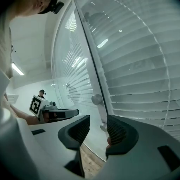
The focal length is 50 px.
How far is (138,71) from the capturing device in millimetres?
78

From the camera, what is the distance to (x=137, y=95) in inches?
3.48

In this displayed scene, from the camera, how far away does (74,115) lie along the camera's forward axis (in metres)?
0.204

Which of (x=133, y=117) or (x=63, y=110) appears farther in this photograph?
(x=63, y=110)

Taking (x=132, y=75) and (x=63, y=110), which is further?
(x=63, y=110)

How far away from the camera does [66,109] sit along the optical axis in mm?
197

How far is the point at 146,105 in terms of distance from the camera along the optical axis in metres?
0.075

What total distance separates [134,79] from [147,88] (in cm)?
3.4

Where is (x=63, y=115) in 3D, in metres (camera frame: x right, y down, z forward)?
(-0.102, 0.095, 0.188)

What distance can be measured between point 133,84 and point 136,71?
2.9 cm

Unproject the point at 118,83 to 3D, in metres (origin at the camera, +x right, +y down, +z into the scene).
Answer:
(0.071, -0.016, 0.122)

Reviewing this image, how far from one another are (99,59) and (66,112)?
0.220 metres

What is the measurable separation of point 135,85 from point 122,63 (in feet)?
0.192

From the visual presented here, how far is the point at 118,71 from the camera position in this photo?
11.3cm

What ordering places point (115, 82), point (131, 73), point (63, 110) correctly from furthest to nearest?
point (63, 110) → point (115, 82) → point (131, 73)

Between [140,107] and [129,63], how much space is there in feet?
0.337

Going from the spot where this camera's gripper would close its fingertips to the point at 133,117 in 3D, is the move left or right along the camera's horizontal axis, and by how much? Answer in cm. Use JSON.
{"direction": "right", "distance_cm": 10.0}

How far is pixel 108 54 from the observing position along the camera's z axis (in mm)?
120

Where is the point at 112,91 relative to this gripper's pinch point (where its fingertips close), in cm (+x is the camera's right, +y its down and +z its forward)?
(5.3, -4.6, 3.1)

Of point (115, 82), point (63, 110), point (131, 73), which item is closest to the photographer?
point (131, 73)

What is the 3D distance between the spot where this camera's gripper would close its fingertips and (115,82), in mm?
93

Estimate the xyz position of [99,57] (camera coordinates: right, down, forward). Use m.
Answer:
(0.026, -0.099, 0.142)

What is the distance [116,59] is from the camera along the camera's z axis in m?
0.109

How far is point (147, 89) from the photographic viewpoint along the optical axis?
0.070 metres

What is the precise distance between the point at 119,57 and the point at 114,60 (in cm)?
1.4

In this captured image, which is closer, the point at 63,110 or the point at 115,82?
the point at 115,82
